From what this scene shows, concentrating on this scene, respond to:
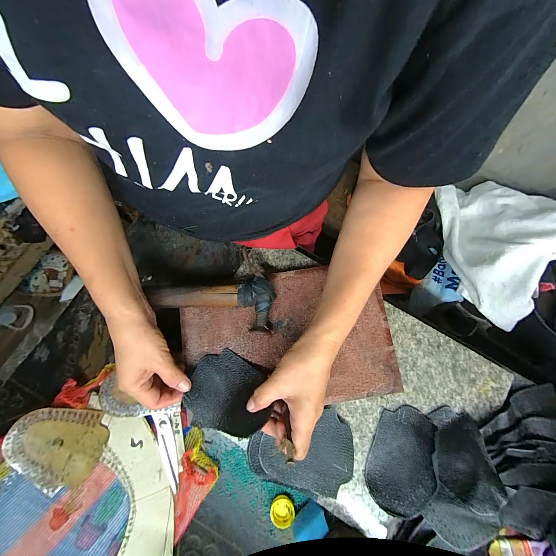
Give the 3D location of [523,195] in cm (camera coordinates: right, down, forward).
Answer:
(53.1, -17.8, 55.8)

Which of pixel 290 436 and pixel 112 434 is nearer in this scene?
pixel 290 436

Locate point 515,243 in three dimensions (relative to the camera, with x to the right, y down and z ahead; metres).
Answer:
(0.460, -0.068, 0.500)

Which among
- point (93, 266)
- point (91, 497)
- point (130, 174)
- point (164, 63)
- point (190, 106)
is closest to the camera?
point (164, 63)

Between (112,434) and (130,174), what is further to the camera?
(112,434)

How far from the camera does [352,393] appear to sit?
13.00 inches

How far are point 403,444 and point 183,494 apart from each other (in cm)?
29.2

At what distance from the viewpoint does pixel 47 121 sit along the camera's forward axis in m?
0.242

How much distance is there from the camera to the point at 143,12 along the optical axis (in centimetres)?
13.4

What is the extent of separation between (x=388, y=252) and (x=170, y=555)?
0.454m

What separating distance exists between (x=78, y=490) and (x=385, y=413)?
1.277ft

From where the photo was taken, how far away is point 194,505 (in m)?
0.336

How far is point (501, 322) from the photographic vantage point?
1.652 ft

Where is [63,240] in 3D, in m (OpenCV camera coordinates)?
(-0.222, -0.039, 0.267)

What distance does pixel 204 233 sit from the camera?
328 millimetres

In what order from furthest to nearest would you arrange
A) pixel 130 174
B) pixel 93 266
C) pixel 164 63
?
pixel 93 266 → pixel 130 174 → pixel 164 63

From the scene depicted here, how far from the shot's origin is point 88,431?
0.326m

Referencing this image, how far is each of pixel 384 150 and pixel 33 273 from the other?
43.30 inches

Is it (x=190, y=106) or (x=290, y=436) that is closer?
(x=190, y=106)

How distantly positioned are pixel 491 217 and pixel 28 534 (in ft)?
3.038

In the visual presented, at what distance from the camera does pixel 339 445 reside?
12.81 inches

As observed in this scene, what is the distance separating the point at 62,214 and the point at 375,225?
326 millimetres

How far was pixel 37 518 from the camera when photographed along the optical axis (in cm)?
29.4
